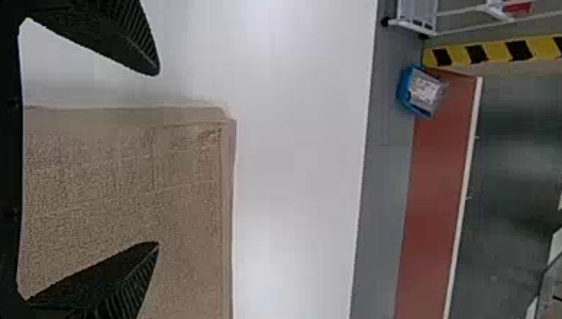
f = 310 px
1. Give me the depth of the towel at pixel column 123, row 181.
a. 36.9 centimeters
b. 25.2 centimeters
b.
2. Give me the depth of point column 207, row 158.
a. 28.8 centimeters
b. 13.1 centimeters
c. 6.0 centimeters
a.
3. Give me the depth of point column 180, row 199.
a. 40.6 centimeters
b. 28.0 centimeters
b.
